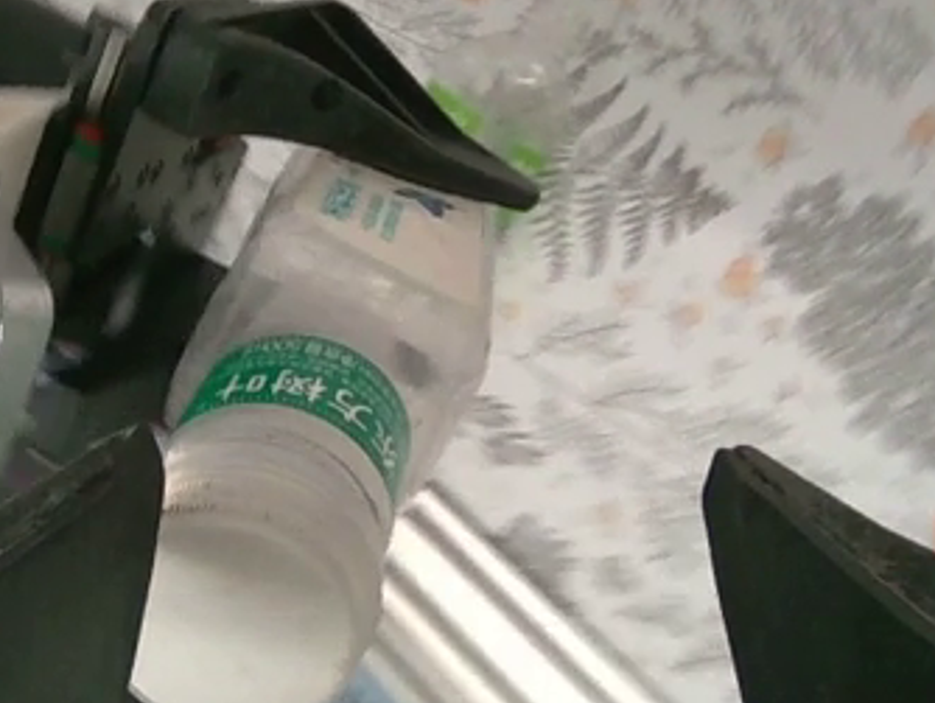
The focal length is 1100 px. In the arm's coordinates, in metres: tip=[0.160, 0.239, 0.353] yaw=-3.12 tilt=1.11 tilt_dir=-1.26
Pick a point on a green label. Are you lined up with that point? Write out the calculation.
Green label: at (306, 373)
Going straight down, the gripper lands at: (876, 492)
Error right in the picture ~ -0.036 m
Error up in the picture ~ 0.016 m
Picture right, in the arm's axes = (cos(yaw), sin(yaw)) = (cos(-3.12), sin(-3.12)) = (-1.000, -0.022)
Picture up, in the arm's axes = (-sin(yaw), cos(yaw)) = (0.022, -1.000)
Move = error right * picture right + error up * picture up = -0.036 * (-1.000, -0.022) + 0.016 * (0.022, -1.000) = (0.036, -0.015) m
Target = tip + move = (0.160, 0.239) + (0.036, -0.015) = (0.196, 0.224) m
Distance to move = sqrt(0.036**2 + (-0.015)**2) = 0.039 m
Lined up (within 0.02 m)? 0.039 >= 0.02, so no
